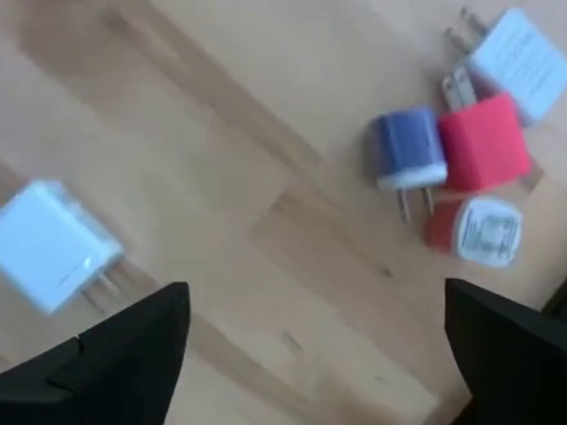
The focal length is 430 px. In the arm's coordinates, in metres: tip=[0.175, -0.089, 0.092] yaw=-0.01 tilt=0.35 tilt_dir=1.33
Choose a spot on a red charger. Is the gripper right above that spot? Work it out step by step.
Red charger: pixel (481, 132)
Where the gripper would land: (289, 263)
Error right in the image ≈ 0.084 m
Error up in the image ≈ 0.063 m
Image right, in the arm's axes = (cos(yaw), sin(yaw)) = (cos(-0.01), sin(-0.01)) = (1.000, -0.010)
Image up, in the arm's axes = (-sin(yaw), cos(yaw)) = (0.010, 1.000)
Move = error right * image right + error up * image up = 0.084 * (1.000, -0.010) + 0.063 * (0.010, 1.000) = (0.085, 0.062) m
Target = tip + move = (0.175, -0.089) + (0.085, 0.062) = (0.260, -0.027) m
Distance to move = sqrt(0.085^2 + 0.062^2) = 0.105 m
Lined up (within 0.02 m)? 0.105 >= 0.02, so no
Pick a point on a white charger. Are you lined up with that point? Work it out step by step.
White charger: pixel (44, 241)
Where the gripper would land: (289, 263)
Error right in the image ≈ -0.104 m
Error up in the image ≈ 0.012 m
Image right, in the arm's axes = (cos(yaw), sin(yaw)) = (cos(-0.01), sin(-0.01)) = (1.000, -0.010)
Image up, in the arm's axes = (-sin(yaw), cos(yaw)) = (0.010, 1.000)
Move = error right * image right + error up * image up = -0.104 * (1.000, -0.010) + 0.012 * (0.010, 1.000) = (-0.104, 0.013) m
Target = tip + move = (0.175, -0.089) + (-0.104, 0.013) = (0.071, -0.076) m
Distance to move = sqrt((-0.104)^2 + 0.013^2) = 0.105 m
Lined up (within 0.02 m)? 0.105 >= 0.02, so no
